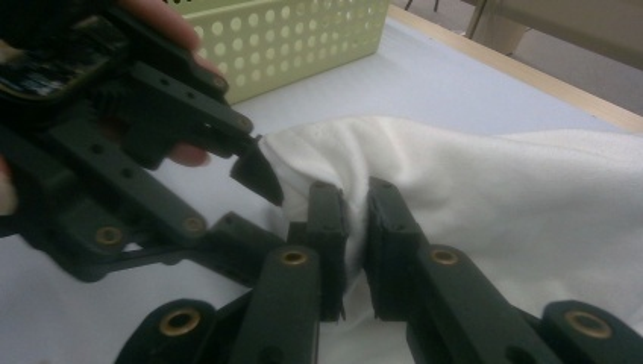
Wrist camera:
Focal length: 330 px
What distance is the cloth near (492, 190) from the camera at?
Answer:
I'd estimate 113 millimeters.
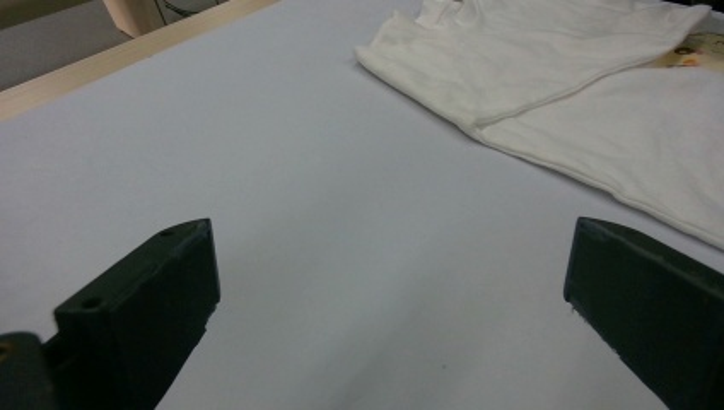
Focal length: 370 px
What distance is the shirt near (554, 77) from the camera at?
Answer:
I'd estimate 294 millimeters.
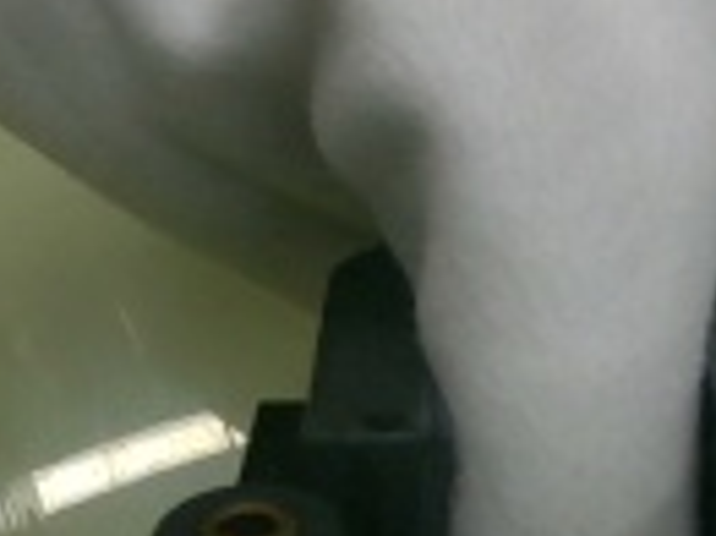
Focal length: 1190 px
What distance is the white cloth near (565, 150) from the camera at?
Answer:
I'd estimate 78 millimeters.
